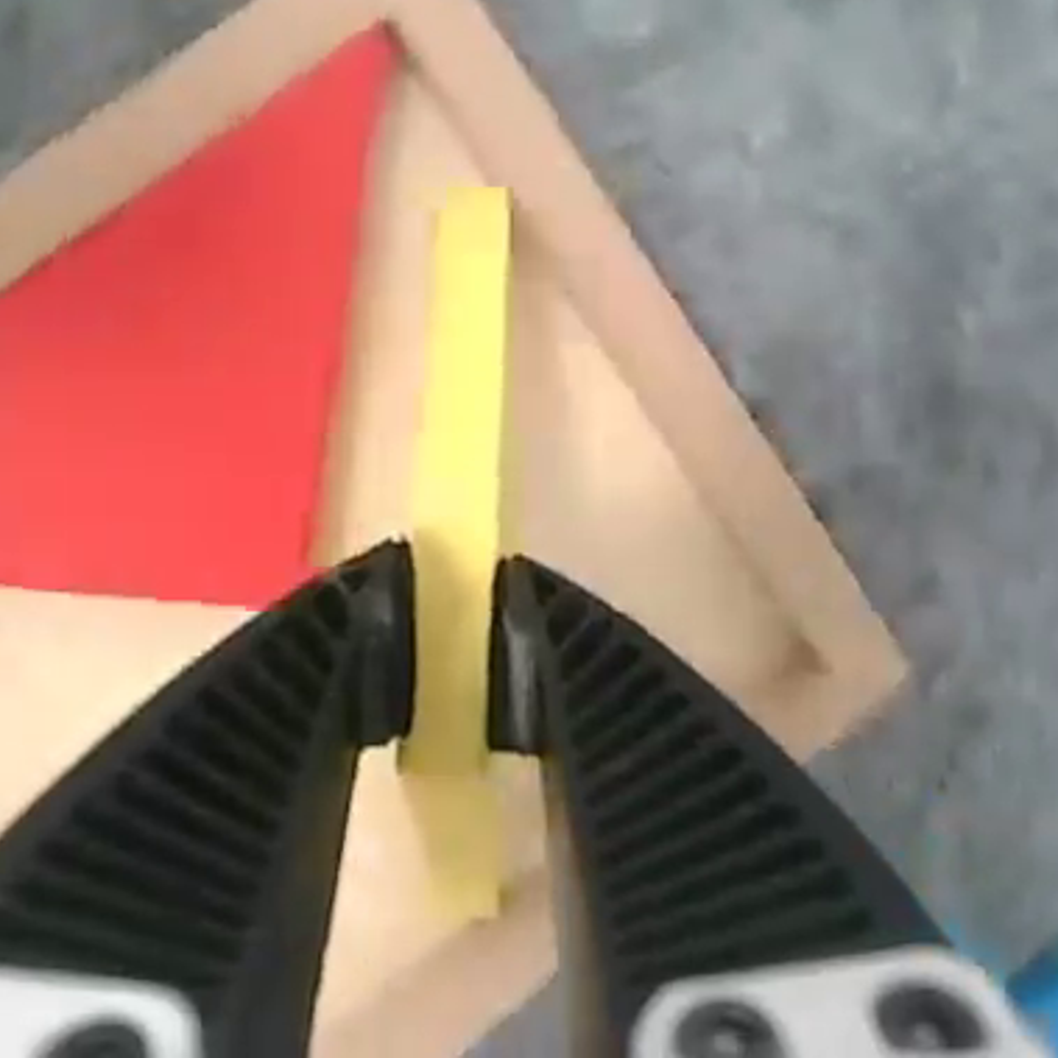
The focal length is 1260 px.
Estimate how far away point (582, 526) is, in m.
0.166
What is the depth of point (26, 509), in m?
0.146
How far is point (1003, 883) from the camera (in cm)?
19.8
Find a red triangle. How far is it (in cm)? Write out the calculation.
Position in the image: (99, 428)
Edge pixels: (11, 287), (235, 604)
Apparent span = sqrt((235 - 11)^2 + (604 - 287)^2) = 388 px
Real span: about 4.5 cm
Depth = focal length * real span / apparent span = 1260 * 4.5 / 388 = 14.6 cm
